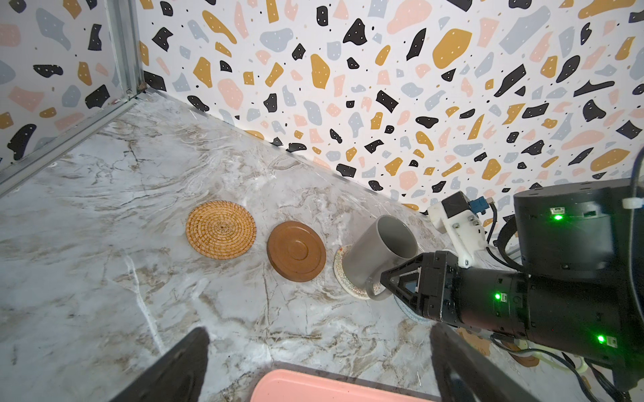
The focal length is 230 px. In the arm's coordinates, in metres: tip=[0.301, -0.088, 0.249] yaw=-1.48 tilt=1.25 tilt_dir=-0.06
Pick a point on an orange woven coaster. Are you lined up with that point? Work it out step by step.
Orange woven coaster: at (220, 225)
Spot straight below the gripper: below the image
Error right in the image ≈ -0.065 m
Error up in the image ≈ 0.215 m
Image right, in the arm's axes = (cos(yaw), sin(yaw)) = (cos(-1.48), sin(-1.48)) = (0.091, -0.996)
Image up, in the arm's axes = (-sin(yaw), cos(yaw)) = (0.996, 0.091)
Move = error right * image right + error up * image up = -0.065 * (0.091, -0.996) + 0.215 * (0.996, 0.091) = (0.208, 0.084) m
New position = tip + move = (0.301, -0.088) + (0.208, 0.084) = (0.509, -0.004) m
Distance to move = sqrt(0.208^2 + 0.084^2) = 0.224 m
Lined up (within 0.02 m)? 0.224 >= 0.02, so no
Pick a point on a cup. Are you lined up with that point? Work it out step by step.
Cup: at (387, 250)
Spot straight below the gripper: below the image
Error right in the image ≈ 0.173 m
Error up in the image ≈ 0.163 m
Image right, in the arm's axes = (cos(yaw), sin(yaw)) = (cos(-1.48), sin(-1.48)) = (0.091, -0.996)
Image up, in the arm's axes = (-sin(yaw), cos(yaw)) = (0.996, 0.091)
Move = error right * image right + error up * image up = 0.173 * (0.091, -0.996) + 0.163 * (0.996, 0.091) = (0.178, -0.157) m
New position = tip + move = (0.301, -0.088) + (0.178, -0.157) = (0.479, -0.245) m
Distance to move = sqrt(0.178^2 + (-0.157)^2) = 0.237 m
Lined up (within 0.02 m)? 0.237 >= 0.02, so no
